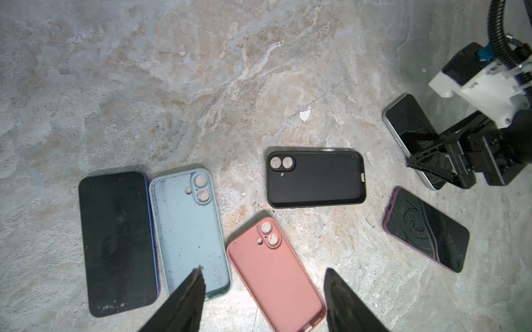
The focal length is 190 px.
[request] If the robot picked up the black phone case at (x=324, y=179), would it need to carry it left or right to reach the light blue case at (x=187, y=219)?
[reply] left
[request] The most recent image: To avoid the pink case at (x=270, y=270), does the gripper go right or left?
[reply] left
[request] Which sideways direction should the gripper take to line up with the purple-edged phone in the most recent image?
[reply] right
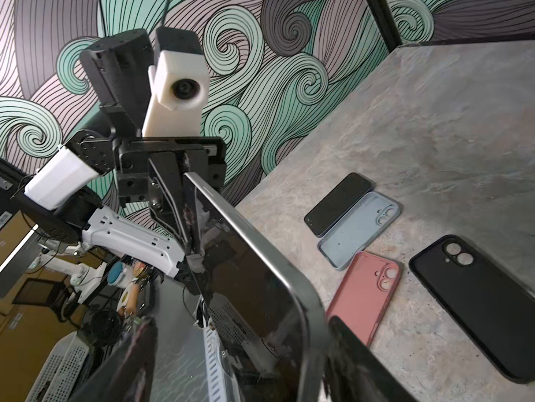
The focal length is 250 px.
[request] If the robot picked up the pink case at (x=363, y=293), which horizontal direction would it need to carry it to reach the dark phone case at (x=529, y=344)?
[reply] right
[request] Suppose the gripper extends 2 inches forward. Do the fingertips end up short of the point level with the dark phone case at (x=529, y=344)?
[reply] yes
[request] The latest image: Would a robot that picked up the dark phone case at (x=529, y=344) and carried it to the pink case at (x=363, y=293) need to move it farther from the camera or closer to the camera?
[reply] farther
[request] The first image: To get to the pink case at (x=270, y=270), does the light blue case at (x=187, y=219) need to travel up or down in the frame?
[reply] down
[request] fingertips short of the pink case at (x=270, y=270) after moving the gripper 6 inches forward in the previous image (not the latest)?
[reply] no
